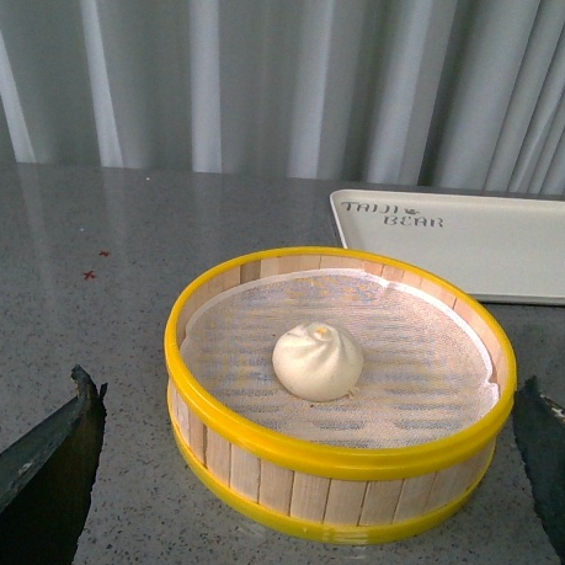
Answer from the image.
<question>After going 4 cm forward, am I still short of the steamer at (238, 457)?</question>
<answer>yes</answer>
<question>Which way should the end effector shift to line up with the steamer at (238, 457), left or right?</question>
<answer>left</answer>
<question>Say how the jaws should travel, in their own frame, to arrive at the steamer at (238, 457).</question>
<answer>1.9 cm left, then 11.9 cm down, then 9.6 cm forward</answer>
